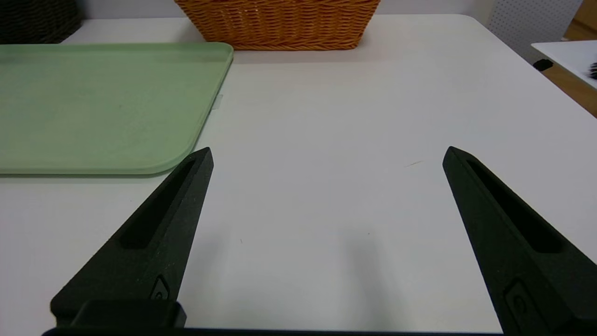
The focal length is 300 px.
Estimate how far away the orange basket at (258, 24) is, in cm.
41.2
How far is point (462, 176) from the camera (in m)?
0.11
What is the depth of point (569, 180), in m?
0.24
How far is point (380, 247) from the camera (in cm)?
20.0
